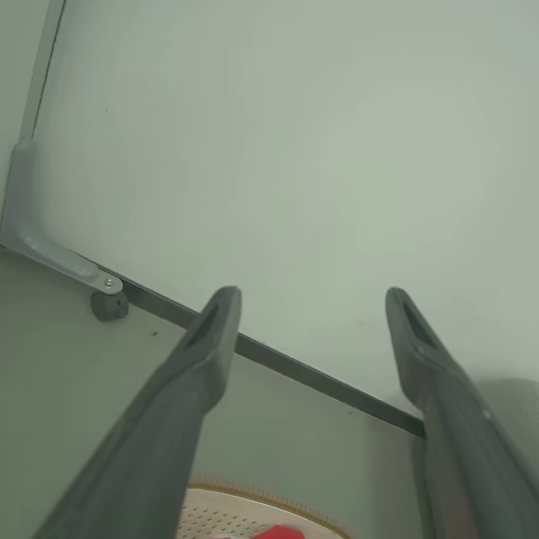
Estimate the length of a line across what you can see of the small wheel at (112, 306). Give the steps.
True size ≈ 6.3 cm
Opposite edges: (91, 306), (128, 306)
Size in the image = 128 − 91 = 37 px
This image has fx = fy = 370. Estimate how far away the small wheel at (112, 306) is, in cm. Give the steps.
Distance from the camera = focal length × true size ÷ size in the image = 370 × 6.3 ÷ 37 = 63.0 cm
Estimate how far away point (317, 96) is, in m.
0.508
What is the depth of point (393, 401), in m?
0.851
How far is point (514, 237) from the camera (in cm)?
60.5
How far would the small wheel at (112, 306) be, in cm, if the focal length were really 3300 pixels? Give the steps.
Distance from the camera = focal length × true size ÷ size in the image = 3300 × 6.3 ÷ 37 = 561.9 cm
